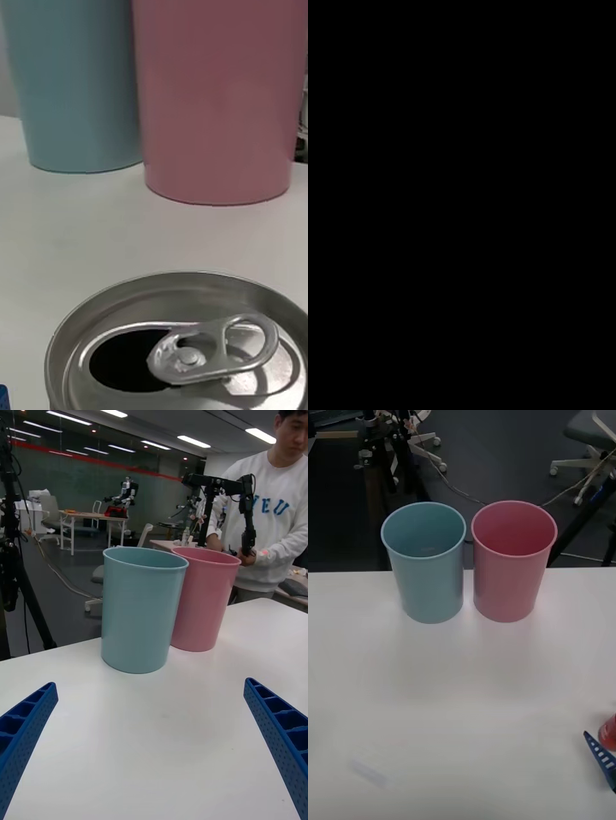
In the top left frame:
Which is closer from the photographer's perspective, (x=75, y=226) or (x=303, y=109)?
(x=75, y=226)

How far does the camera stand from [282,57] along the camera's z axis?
1.178ft

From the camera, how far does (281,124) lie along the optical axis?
1.263 ft

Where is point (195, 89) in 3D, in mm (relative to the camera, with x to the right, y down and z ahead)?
(33, -91, 366)

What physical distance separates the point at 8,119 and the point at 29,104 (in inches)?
11.55

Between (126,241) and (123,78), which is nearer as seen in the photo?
(126,241)

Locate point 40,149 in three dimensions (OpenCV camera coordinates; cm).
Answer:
(-12.5, -6.0, 50.4)

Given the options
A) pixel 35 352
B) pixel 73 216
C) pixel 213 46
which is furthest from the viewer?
pixel 73 216

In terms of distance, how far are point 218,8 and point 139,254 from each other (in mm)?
187

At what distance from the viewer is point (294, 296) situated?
267 mm

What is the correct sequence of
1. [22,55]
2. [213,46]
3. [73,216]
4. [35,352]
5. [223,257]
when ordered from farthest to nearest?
[22,55]
[73,216]
[213,46]
[223,257]
[35,352]

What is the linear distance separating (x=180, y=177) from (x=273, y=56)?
0.123 m

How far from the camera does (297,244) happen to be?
12.94 inches

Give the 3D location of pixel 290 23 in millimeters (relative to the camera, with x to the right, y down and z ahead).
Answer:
(104, -137, 352)

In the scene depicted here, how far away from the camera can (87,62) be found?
0.454 meters

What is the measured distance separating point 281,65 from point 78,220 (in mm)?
207

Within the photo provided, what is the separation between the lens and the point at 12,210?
0.410 m

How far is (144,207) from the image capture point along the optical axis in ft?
1.323

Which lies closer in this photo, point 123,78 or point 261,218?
point 261,218

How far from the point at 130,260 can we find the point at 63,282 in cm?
5.0

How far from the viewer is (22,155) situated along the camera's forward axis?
56.6cm

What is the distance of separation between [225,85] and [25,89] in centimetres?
22.8

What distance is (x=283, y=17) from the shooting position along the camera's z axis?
1.138 ft
